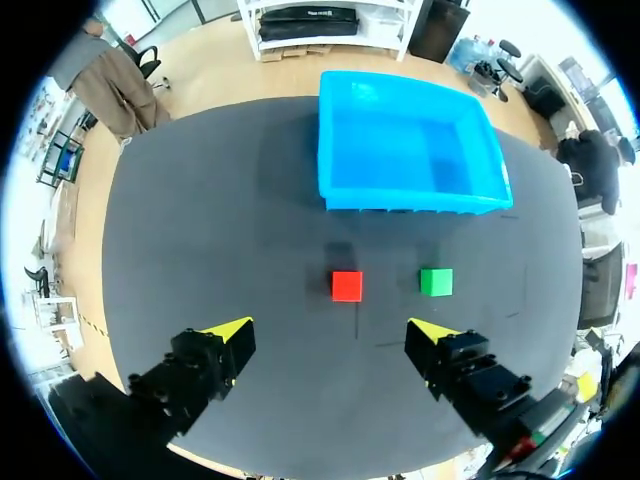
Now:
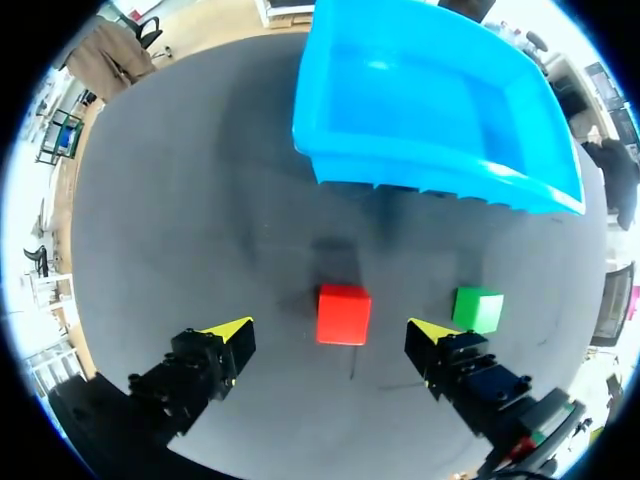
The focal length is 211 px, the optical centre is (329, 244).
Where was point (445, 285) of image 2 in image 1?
[411, 267]
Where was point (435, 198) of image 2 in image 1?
[399, 213]
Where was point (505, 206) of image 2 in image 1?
[451, 212]
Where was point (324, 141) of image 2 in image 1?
[334, 191]
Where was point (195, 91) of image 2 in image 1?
[230, 142]
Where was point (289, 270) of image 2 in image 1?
[312, 264]
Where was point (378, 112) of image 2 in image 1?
[360, 162]
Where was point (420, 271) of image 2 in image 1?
[393, 259]
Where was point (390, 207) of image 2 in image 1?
[370, 222]
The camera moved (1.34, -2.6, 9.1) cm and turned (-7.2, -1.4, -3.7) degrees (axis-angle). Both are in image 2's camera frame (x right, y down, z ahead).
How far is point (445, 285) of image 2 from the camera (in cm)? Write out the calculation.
In image 1: (411, 267)
Lens distortion: too large to triangulate
Depth by eye ≈ 14.0 cm
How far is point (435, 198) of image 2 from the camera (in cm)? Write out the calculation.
In image 1: (399, 213)
Lens distortion: too large to triangulate
Depth by eye ≈ 13.8 cm
